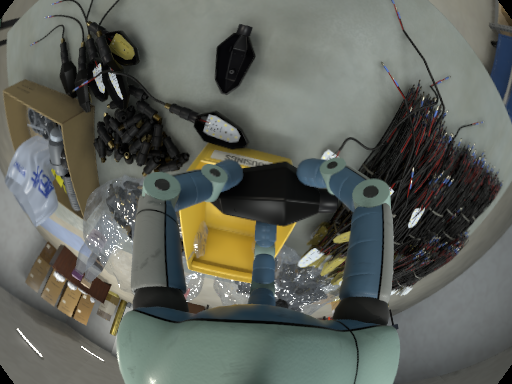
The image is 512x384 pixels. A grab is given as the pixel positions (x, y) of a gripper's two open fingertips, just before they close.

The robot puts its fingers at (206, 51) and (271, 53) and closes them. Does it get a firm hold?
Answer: Yes

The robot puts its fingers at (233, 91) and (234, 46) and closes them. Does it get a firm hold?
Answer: No

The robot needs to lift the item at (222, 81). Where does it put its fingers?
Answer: [[211, 58], [264, 63]]

